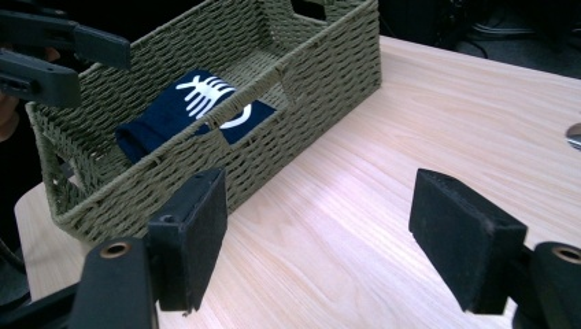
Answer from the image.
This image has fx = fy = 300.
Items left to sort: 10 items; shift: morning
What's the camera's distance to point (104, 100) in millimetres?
431 mm

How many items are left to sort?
10 items

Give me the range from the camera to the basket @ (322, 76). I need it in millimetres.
335 mm

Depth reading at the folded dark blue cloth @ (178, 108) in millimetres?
419 mm

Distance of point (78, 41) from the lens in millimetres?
226 mm

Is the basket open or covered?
The basket is open at the top.

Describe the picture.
Black gripper fingers are over a light wooden table beside a greenish woven basket holding a dark cloth with white markings.

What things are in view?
A woven basket, a dark blue cloth with a white design, a light wooden table and black gripper fingers are in view.

